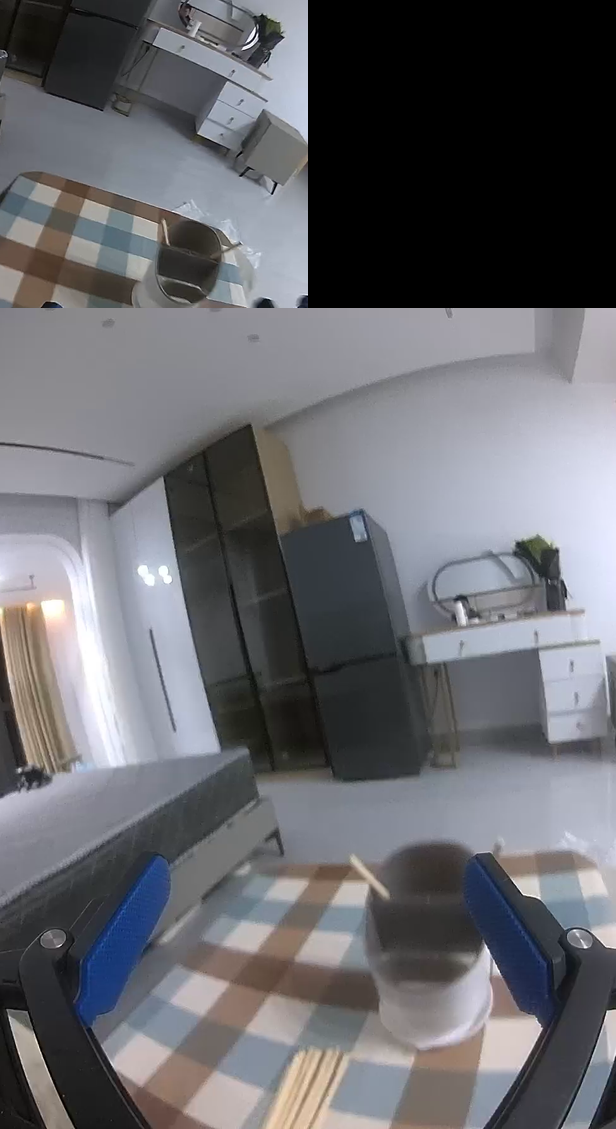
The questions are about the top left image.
How much more remote from the camera is the point at <171, 25> than the checked tablecloth @ <66, 247>? Roughly is fine.
=> 1.6 meters.
How much more remote from the camera is the point at <272, 201> than the holder @ <179, 280>? Roughly is fine.
=> 1.5 meters.
How much more remote from the camera is the point at <307, 216> than the point at <277, 299>? Roughly is fine.
=> 0.9 meters.
What's the z-distance of the point at <32, 122> from the camera? Roughly is fine.
=> 1.6 meters.
If I'm looking through this camera, how far away is the point at <86, 58>? Roughly is fine.
=> 1.8 meters.
I'd like the distance from the camera to the point at <167, 126>. Roughly is fine.
=> 2.3 meters.
